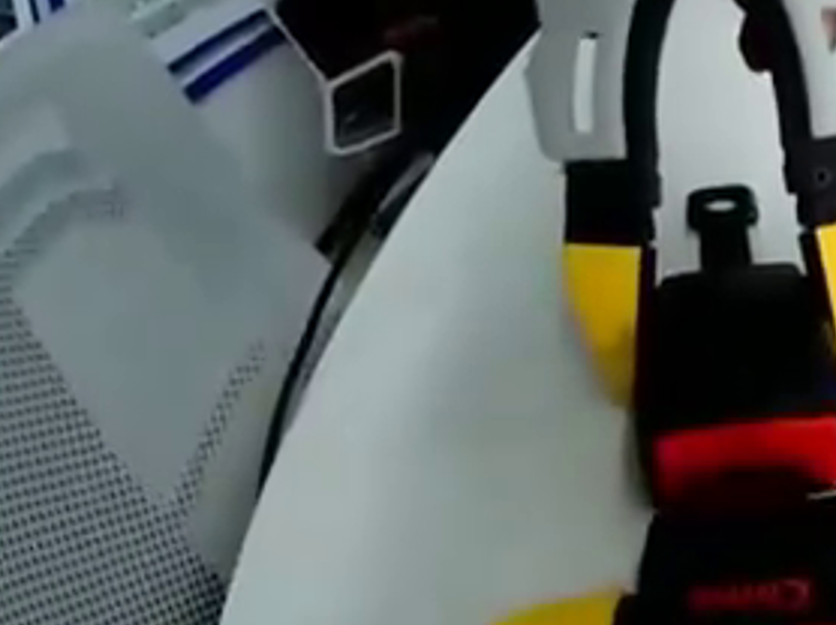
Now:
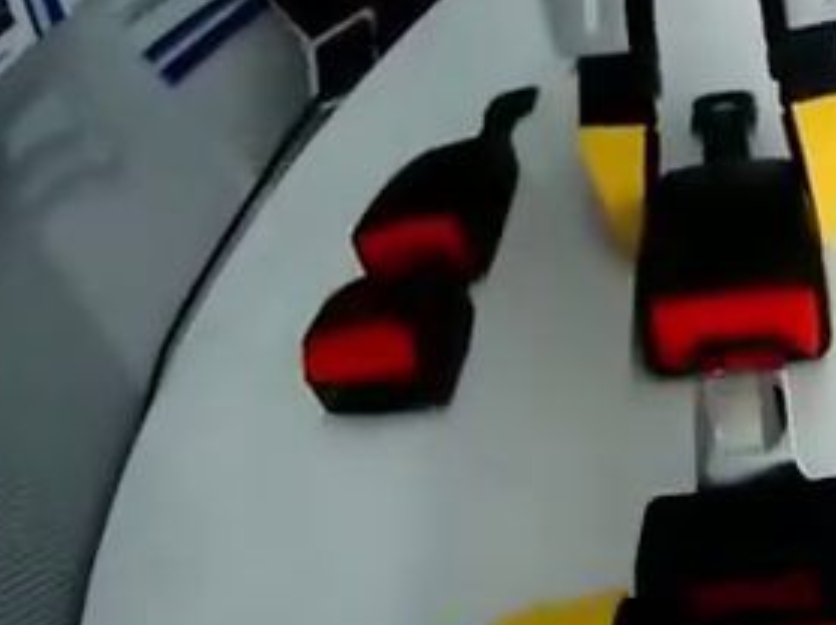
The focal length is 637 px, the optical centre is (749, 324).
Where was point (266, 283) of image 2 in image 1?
[392, 447]
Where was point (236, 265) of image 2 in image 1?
[324, 401]
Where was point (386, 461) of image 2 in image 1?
out of view
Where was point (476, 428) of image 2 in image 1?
out of view
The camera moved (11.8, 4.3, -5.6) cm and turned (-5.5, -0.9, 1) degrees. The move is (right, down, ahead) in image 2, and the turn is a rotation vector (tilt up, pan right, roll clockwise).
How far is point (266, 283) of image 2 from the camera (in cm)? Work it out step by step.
Same point in image 1: (392, 447)
Lens distortion: too large to triangulate
Depth by eye ≈ 23.6 cm
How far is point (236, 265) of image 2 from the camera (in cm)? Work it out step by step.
Same point in image 1: (324, 401)
Lens distortion: too large to triangulate
Depth by eye ≈ 25.1 cm
